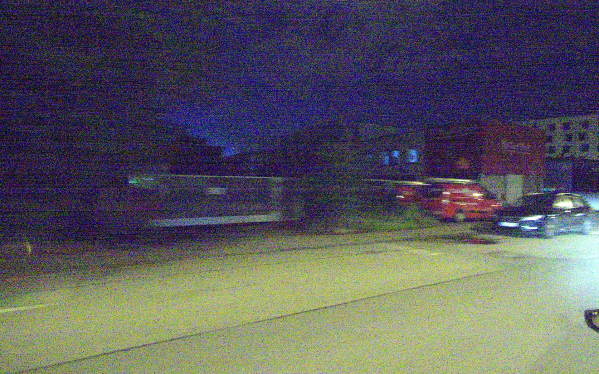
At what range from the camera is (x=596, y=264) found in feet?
20.3

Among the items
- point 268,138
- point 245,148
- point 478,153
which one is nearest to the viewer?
point 478,153

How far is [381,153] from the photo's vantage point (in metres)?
39.8

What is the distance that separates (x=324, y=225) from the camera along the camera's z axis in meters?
11.2

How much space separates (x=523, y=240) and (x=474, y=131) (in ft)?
60.6

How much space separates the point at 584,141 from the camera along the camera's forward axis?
76.8 meters

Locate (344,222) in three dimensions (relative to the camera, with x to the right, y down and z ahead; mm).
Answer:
(1556, 1139, 11134)

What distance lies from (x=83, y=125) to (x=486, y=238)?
11490 millimetres

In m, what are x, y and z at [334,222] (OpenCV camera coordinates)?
(1.19, 1.16, 11.20)

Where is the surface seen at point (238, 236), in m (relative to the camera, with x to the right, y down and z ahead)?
(-1.84, 1.31, 8.90)

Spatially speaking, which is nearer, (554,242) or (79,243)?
(79,243)

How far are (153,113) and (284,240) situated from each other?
637 cm

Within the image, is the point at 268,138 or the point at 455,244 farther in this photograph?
the point at 268,138

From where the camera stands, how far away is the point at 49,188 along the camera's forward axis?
7.70 meters

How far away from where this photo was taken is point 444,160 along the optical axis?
27.5 m

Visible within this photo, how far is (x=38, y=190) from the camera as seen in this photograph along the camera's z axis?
743 centimetres

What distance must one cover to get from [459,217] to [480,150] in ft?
39.7

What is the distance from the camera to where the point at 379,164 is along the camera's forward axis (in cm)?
3470

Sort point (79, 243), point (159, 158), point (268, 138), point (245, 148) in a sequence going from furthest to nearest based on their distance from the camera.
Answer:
1. point (268, 138)
2. point (245, 148)
3. point (159, 158)
4. point (79, 243)

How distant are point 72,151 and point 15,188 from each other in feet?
4.84

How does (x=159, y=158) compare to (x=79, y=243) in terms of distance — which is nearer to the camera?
(x=79, y=243)

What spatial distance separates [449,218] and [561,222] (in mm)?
4459

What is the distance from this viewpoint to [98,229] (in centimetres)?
943
